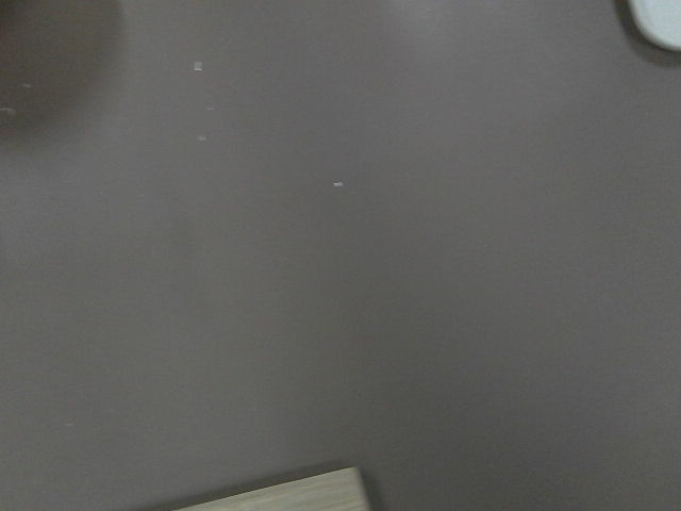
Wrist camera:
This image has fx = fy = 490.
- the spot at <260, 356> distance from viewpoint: 395 millimeters.
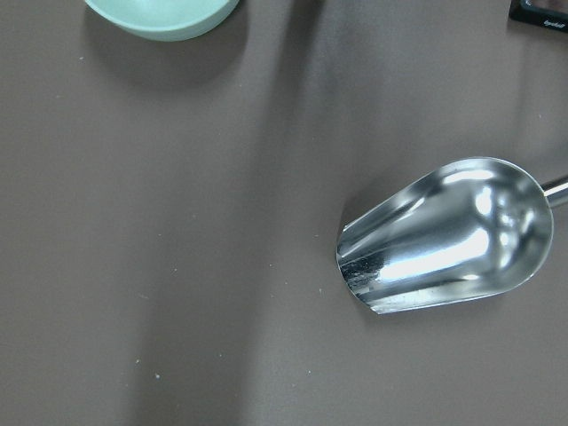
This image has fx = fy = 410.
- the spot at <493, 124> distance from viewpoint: 330 millimeters.
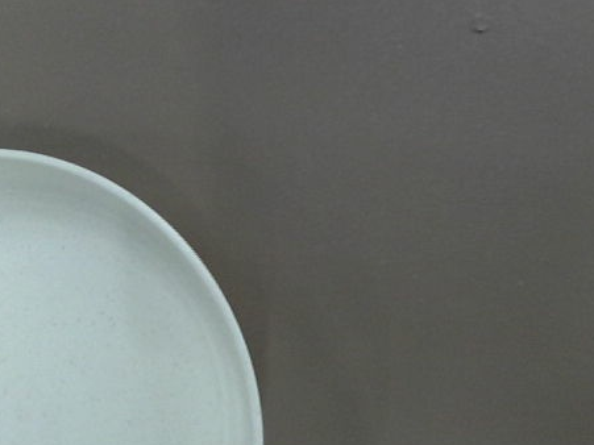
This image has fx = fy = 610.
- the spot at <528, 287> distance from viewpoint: 211 millimeters.
